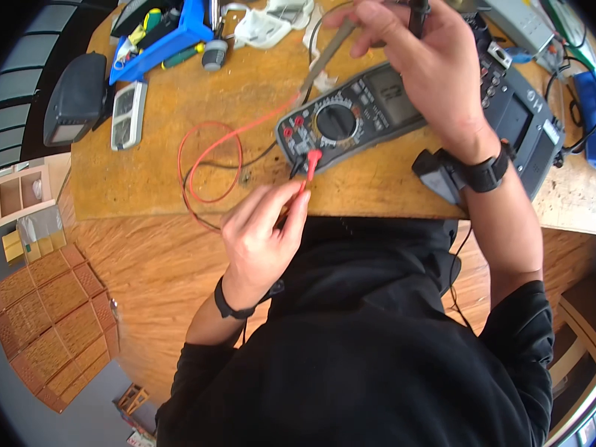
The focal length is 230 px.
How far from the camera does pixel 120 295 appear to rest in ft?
7.736

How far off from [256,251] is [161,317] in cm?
243.4

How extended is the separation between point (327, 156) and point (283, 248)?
0.113 metres

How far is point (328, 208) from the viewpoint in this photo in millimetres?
303

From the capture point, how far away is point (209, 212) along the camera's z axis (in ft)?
1.158

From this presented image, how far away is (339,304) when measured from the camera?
27.0cm

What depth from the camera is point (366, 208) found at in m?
0.288

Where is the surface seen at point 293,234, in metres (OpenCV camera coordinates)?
(-0.005, 0.012, 0.247)

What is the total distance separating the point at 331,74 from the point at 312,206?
0.185m

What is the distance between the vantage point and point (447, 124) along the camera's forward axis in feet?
0.434

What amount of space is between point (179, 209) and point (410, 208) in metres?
0.373

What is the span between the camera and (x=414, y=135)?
244 millimetres

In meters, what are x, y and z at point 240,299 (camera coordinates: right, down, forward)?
(-0.074, 0.095, 0.272)

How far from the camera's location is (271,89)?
0.916ft

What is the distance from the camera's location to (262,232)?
0.694 feet

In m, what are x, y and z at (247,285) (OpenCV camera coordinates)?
(-0.059, 0.071, 0.253)
